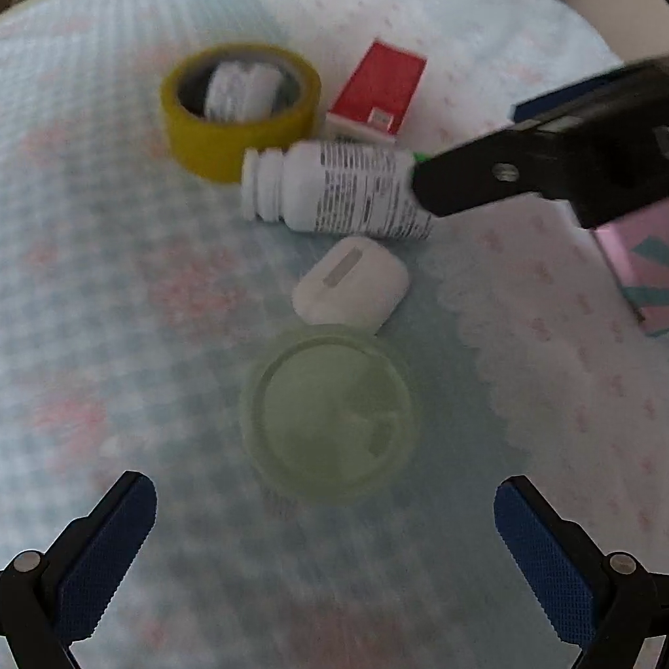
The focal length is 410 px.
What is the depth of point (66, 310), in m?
0.166
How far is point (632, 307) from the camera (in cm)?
22.5
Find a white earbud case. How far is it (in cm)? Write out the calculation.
Pixel: (351, 283)
Edge pixels: (317, 262), (386, 319)
Size in the image = √((386 - 317)² + (319 - 262)²) = 89 px
Physical size ≈ 4.1 cm
Distance = focal length · physical size / size in the image = 410 · 4.1 / 89 = 18.9 cm
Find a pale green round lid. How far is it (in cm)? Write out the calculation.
Pixel: (330, 416)
Edge pixels: (296, 329), (357, 497)
Size in the image = √((357 - 296)² + (497 - 329)²) = 179 px
Physical size ≈ 7.4 cm
Distance = focal length · physical size / size in the image = 410 · 7.4 / 179 = 16.9 cm
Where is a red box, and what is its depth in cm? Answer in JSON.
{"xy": [378, 95], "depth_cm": 19.2}
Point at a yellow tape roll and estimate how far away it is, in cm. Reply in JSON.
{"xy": [239, 118], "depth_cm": 17.8}
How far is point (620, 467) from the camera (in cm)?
18.6
